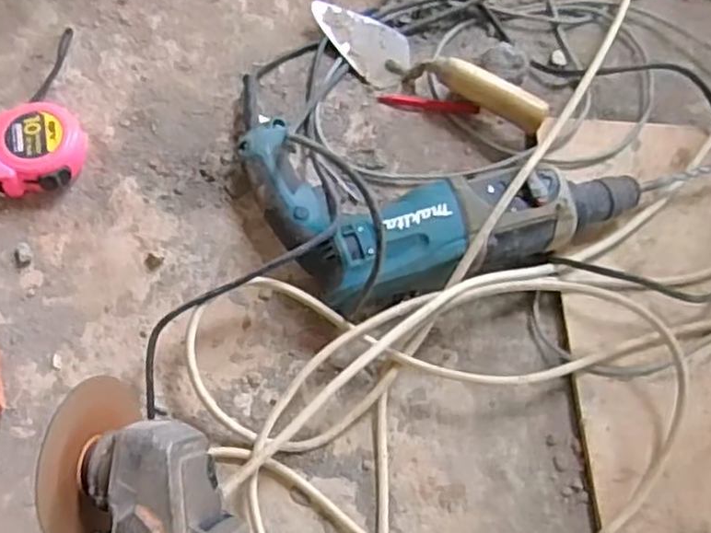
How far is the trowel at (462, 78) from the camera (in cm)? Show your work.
Endpoints: (310, 11), (547, 119)
Real size ≈ 28.9 cm
Size in the image = sqrt((547 - 310)^2 + (119 - 11)^2) = 260 px
Focal length ≈ 710 px
Distance from the camera = focal length * real size / size in the image = 710 * 28.9 / 260 = 78.9 cm
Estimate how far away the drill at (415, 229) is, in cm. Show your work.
Endpoints: (239, 145), (634, 208)
Real size ≈ 39.7 cm
Size in the image = sqrt((634 - 239)^2 + (208 - 145)^2) = 400 px
Distance from the camera = focal length * real size / size in the image = 710 * 39.7 / 400 = 70.5 cm
